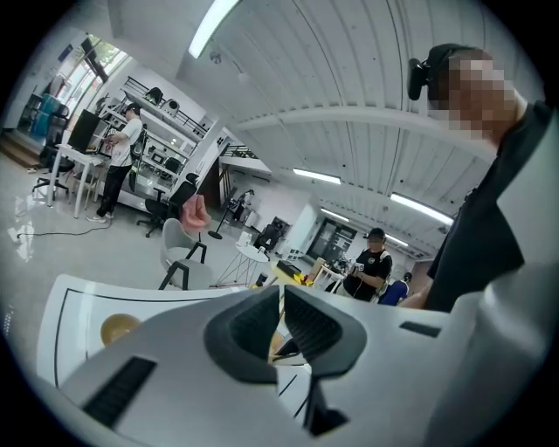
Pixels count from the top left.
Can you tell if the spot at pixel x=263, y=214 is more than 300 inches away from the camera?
No

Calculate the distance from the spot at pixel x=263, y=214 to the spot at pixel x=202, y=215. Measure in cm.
284.9 centimetres

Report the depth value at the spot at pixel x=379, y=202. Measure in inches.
109.7 inches

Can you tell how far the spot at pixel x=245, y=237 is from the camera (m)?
1.601 metres

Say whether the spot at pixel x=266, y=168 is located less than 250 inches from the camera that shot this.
Yes

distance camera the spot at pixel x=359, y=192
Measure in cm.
298.8 centimetres

